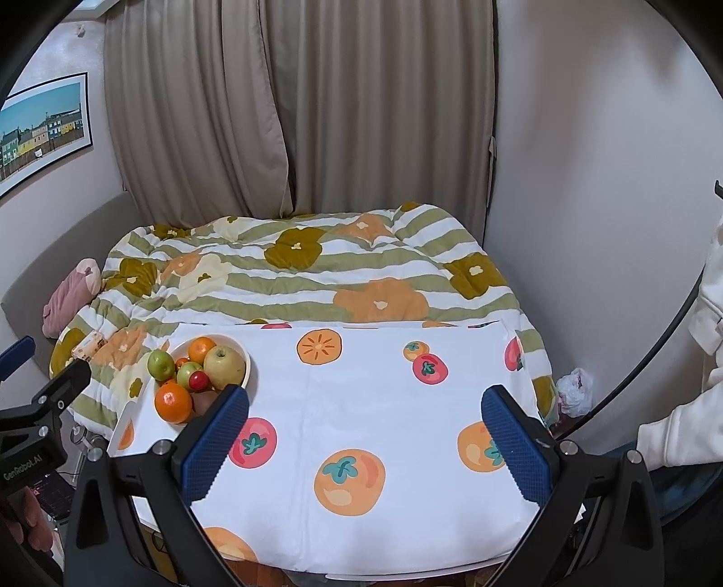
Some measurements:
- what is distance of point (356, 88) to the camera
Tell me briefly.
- Looks like 1.001 m.
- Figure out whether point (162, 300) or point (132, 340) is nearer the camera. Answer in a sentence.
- Point (132, 340) is closest.
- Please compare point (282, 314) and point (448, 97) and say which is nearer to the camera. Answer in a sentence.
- Point (282, 314) is closer.
